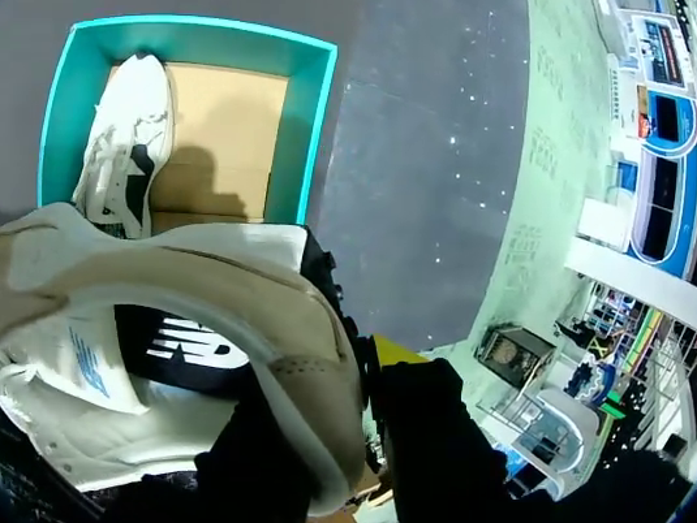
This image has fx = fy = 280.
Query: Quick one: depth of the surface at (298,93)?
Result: 0.29 meters.
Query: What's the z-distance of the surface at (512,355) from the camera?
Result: 2.33 meters.
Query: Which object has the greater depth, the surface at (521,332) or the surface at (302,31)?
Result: The surface at (521,332).
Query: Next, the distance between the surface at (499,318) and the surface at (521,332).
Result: 0.38 meters.
